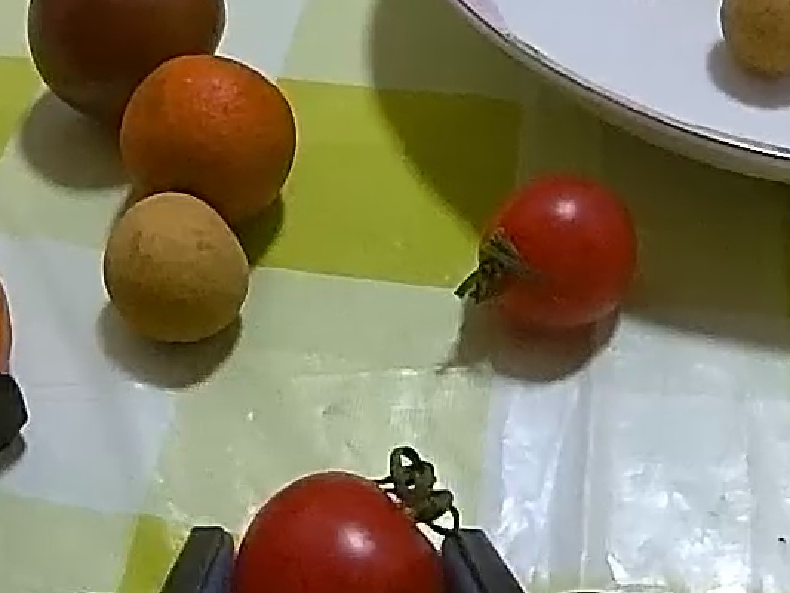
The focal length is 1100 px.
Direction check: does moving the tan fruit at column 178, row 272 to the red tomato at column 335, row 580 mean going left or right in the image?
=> right
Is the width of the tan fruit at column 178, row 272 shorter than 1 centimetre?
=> no
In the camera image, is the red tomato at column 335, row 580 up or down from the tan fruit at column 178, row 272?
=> down
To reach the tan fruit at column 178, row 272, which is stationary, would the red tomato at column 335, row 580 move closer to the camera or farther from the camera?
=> farther
